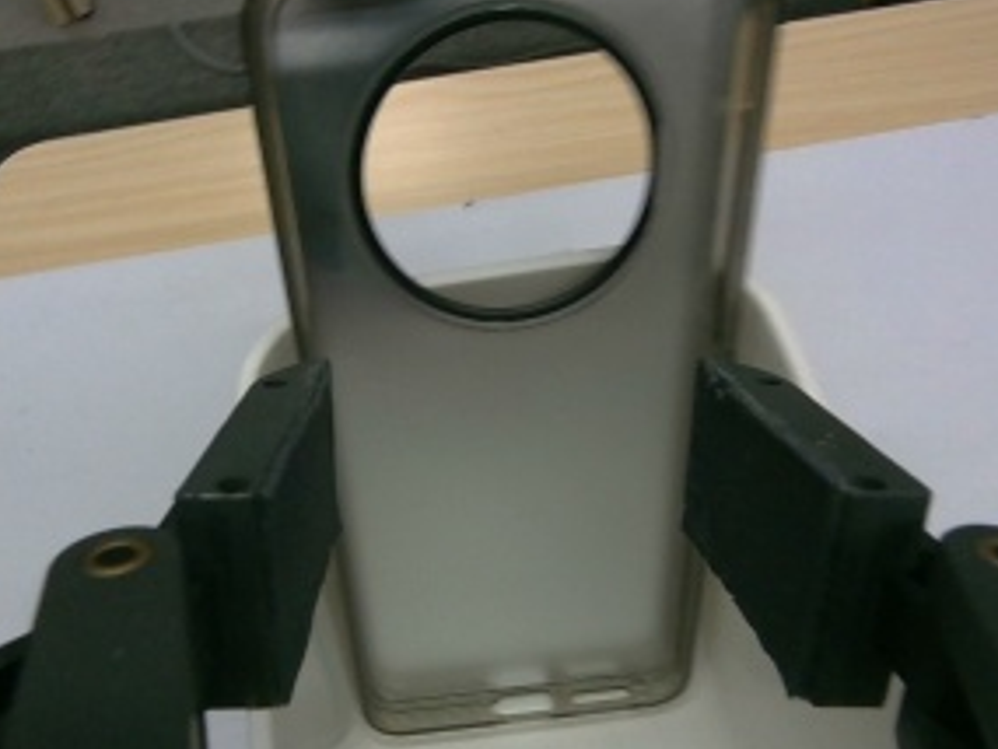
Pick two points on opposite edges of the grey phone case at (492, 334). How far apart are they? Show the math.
True size ≈ 7.8 cm
Endpoints: (306, 354), (735, 310)
Apparent size = √((735 − 306)² + (354 − 310)²) = 431 px
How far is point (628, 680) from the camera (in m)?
0.182
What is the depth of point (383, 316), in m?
0.136
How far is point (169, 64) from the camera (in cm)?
136.2
